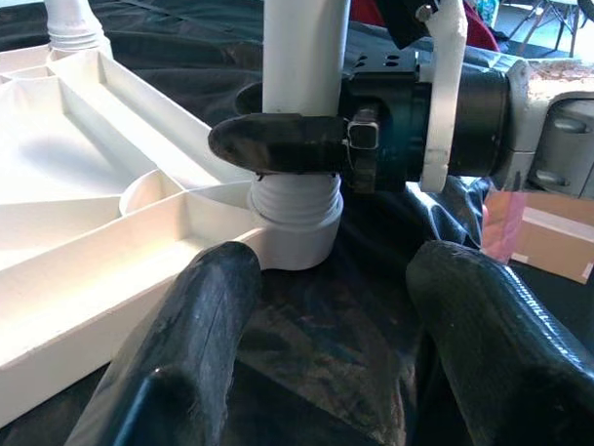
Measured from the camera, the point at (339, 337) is 0.187 m away.
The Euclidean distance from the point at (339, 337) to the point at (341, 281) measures 0.033 m.
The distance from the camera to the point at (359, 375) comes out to 0.174 m.
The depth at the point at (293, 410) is 0.163 m.
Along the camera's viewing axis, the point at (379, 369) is 0.176 m out.
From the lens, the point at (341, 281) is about 0.210 m away.
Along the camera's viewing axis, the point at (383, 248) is 0.225 m out.
